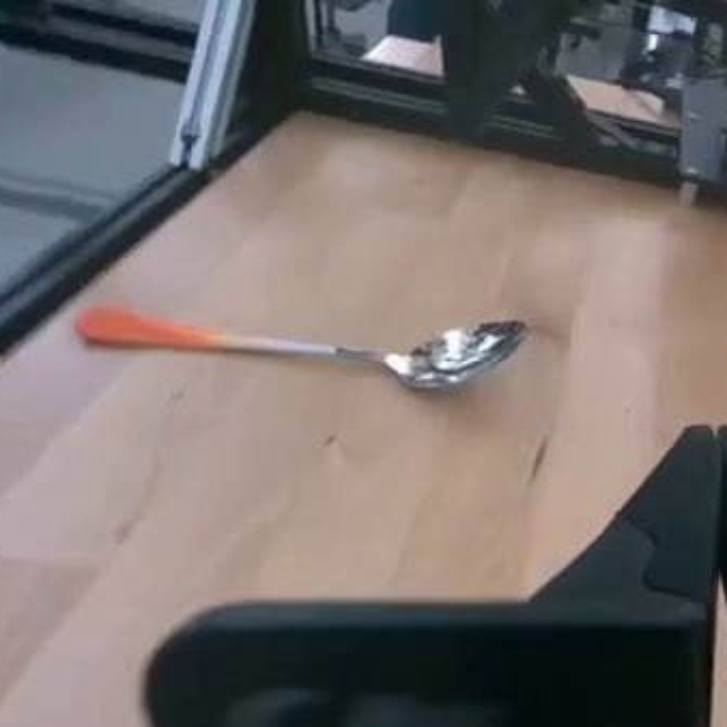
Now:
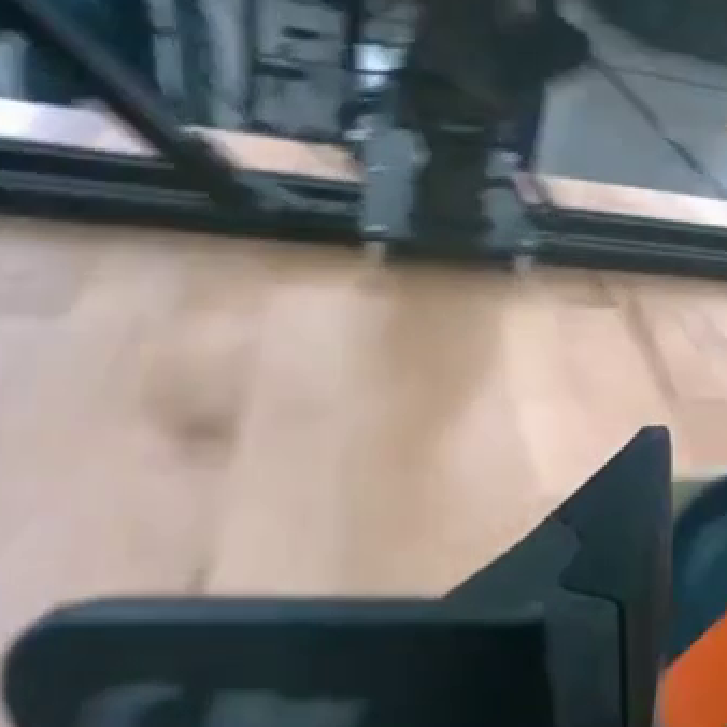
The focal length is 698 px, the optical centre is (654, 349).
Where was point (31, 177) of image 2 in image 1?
[427, 103]
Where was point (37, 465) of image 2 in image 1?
[427, 336]
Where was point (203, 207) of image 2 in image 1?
[549, 138]
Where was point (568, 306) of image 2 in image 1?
out of view
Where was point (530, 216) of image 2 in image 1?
out of view
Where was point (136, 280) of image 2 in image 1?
[495, 196]
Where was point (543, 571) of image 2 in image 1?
on the gripper
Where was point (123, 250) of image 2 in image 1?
[486, 170]
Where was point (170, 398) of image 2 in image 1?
[520, 300]
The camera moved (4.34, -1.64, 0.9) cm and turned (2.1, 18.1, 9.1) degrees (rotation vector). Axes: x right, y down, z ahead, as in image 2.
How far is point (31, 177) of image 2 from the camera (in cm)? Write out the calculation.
Match in image 1: (427, 103)
Lens distortion: too large to triangulate
Depth by eye ≈ 43.5 cm
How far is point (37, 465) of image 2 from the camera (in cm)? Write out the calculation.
Match in image 1: (427, 336)
Lens distortion: too large to triangulate
Depth by eye ≈ 29.2 cm
